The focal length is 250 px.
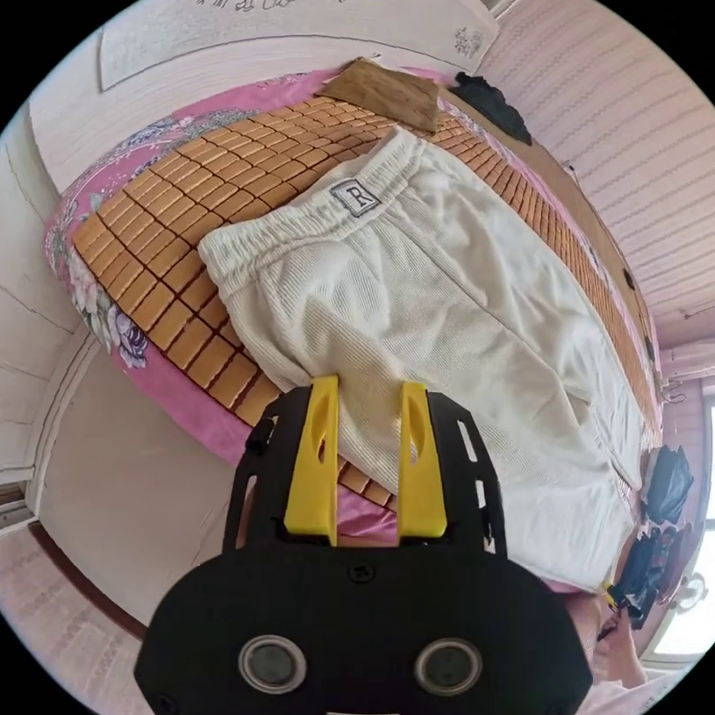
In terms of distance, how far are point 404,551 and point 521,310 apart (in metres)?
0.317

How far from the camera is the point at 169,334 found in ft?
0.568

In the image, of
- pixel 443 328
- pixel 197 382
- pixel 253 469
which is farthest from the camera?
pixel 443 328

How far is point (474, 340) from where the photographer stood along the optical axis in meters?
0.238

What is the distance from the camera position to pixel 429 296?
0.788ft

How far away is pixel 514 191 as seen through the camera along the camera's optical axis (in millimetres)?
452

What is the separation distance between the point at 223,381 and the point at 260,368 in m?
0.032

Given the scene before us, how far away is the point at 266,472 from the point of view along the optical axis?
0.235ft

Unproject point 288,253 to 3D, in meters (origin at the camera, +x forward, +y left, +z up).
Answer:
(0.189, 0.057, 0.085)

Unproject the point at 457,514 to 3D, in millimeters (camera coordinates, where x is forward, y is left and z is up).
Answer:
(58, -28, -45)

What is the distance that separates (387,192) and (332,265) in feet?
0.455

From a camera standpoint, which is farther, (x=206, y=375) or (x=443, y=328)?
(x=443, y=328)

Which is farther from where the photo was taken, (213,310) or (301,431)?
(213,310)

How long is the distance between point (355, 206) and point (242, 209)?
11.7cm

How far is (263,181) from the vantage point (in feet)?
0.761

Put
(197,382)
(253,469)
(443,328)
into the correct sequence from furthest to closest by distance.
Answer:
1. (443,328)
2. (197,382)
3. (253,469)

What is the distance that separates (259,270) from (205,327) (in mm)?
64

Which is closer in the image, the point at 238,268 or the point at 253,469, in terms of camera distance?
the point at 253,469

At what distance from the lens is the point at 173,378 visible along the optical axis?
0.571ft

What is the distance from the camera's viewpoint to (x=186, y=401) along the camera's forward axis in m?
0.179

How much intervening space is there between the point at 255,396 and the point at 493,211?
0.384 metres

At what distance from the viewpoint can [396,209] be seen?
25.1cm

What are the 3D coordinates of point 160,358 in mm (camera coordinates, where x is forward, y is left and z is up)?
(171, 165, 3)
